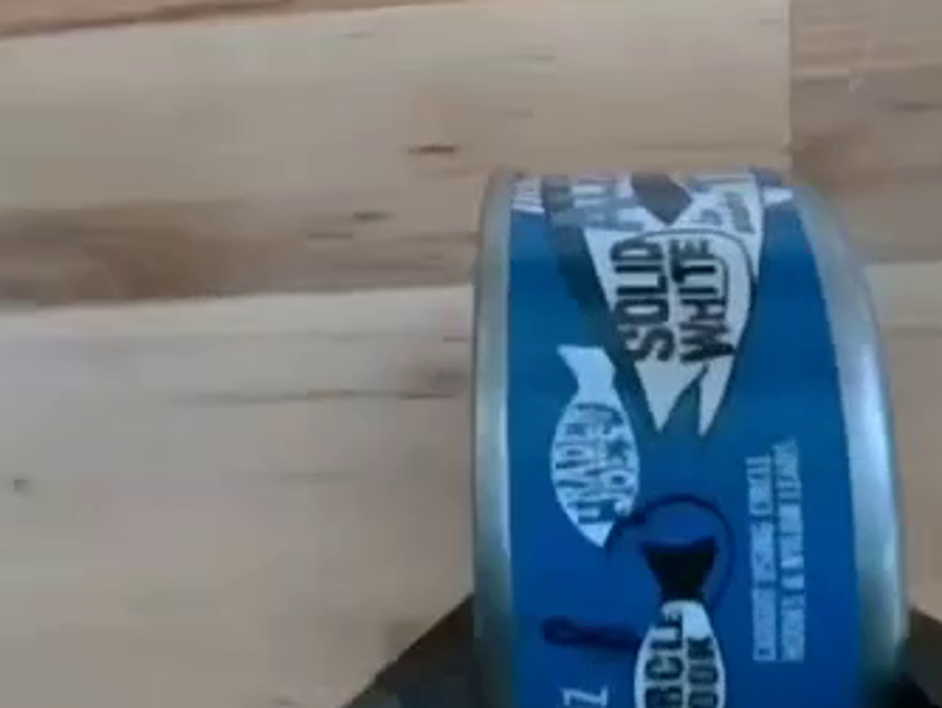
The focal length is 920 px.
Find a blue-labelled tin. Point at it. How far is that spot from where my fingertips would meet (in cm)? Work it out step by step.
Where the fingertips would meet: pixel (686, 604), depth ≈ 10.9 cm
Blue-labelled tin: pixel (686, 489), depth ≈ 7.5 cm
Ahead = object depth − fingertip depth = 7.5 − 10.9 = -3.4 cm
Right of the fingertips ≈ -0.3 cm
Down from the fingertips ≈ -1.5 cm
Straight-line distance = √(ahead² + right² + down²) = √((-3.4)² + (-0.3)² + (-1.5)²) = 3.7 cm
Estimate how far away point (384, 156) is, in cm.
14.9
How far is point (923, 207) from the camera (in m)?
0.14
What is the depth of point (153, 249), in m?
0.15
